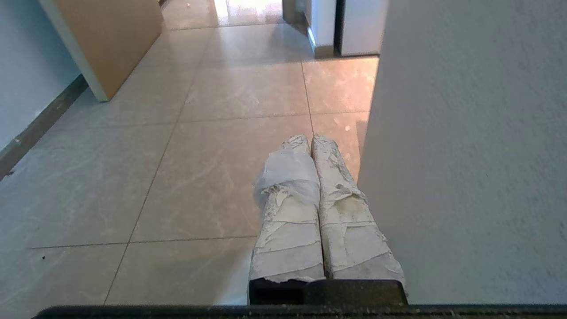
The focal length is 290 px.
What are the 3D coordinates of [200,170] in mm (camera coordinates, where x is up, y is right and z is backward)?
(-36, -315, -1082)

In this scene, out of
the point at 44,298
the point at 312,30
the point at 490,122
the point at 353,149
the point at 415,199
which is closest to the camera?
the point at 490,122

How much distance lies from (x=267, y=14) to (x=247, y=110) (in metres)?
1.383

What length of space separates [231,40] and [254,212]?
1.490 m

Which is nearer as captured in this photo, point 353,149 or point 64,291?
point 64,291

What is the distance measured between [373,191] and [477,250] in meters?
0.328

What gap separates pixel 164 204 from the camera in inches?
38.41

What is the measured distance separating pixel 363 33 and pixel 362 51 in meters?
0.106

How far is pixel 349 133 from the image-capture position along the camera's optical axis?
1198 mm

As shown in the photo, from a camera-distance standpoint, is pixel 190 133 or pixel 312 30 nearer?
pixel 190 133

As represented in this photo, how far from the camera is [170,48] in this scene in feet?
6.372

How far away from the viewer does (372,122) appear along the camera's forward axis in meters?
0.561

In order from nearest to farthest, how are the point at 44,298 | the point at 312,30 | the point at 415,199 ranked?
the point at 415,199 → the point at 44,298 → the point at 312,30

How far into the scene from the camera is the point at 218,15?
7.862 feet

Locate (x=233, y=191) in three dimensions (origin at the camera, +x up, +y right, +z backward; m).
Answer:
(-0.105, -0.175, -1.001)

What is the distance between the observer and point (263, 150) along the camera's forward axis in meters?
1.148

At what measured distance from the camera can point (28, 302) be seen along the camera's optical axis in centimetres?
75.7

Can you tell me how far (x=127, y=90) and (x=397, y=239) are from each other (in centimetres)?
158.7

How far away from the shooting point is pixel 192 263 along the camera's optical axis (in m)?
0.815

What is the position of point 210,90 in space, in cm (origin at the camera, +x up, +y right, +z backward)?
(37.3, -38.9, -151.2)

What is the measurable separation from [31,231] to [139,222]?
0.348m

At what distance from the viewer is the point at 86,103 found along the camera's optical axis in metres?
1.475

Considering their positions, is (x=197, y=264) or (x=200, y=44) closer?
(x=197, y=264)
